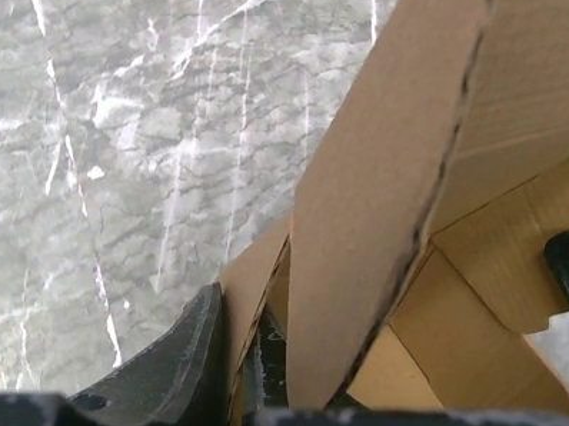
[request] In this picture, how far from the camera is the spot at column 509, row 279 in m?
[reply] 0.187m or so.
[request] Estimate how far from the lens the spot at column 175, row 10 is. Give it in m.
[reply] It's about 0.297m away.
[request] dist the spot at column 163, row 105 to the spot at column 509, row 279 in m?
[reply] I'd say 0.175m.
[request] If I'm looking through this camera, how far away is the spot at column 163, row 105 in m?
[reply] Around 0.273m.
